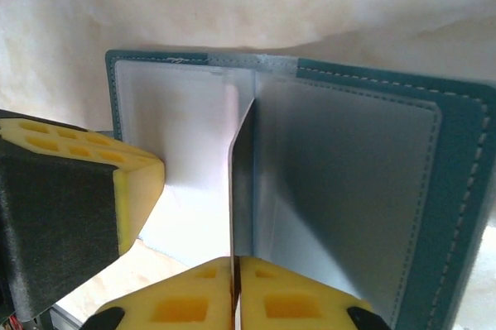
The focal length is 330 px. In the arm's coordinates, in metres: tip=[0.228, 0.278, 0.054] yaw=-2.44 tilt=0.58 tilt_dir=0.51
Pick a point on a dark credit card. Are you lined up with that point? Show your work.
Dark credit card: at (239, 170)
Where the gripper would land: (290, 214)
Offset right in the picture ≈ -0.011 m
Offset up in the picture ≈ 0.022 m
Picture right, in the arm's axes = (cos(yaw), sin(yaw)) = (cos(-2.44), sin(-2.44)) = (-0.764, -0.645)
Picture up, in the arm's axes = (-sin(yaw), cos(yaw)) = (0.645, -0.764)
Move = offset right · picture right + offset up · picture up = -0.011 · (-0.764, -0.645) + 0.022 · (0.645, -0.764) = (0.023, -0.010) m
Target = tip + move = (0.228, 0.278) + (0.023, -0.010) = (0.251, 0.268) m
Distance to move = √(0.023² + (-0.010)²) = 0.025 m
Lined up (within 0.02 m)? 0.025 ≥ 0.02, so no
